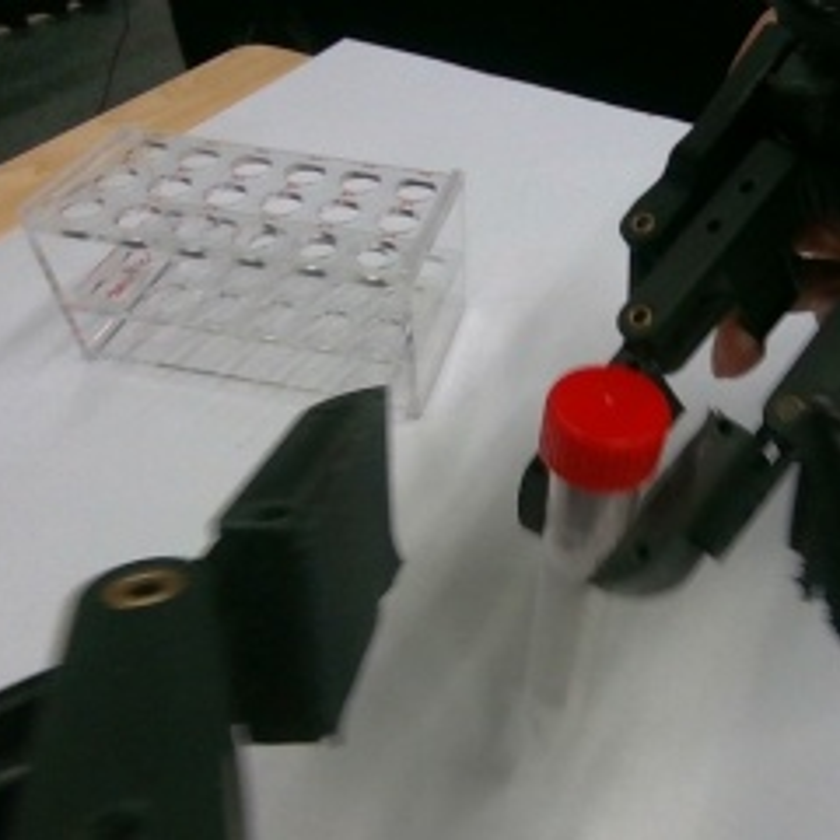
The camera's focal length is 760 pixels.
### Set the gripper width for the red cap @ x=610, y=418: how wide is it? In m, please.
I'd estimate 0.019 m.

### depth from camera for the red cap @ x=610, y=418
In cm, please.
12.3 cm, roughly.

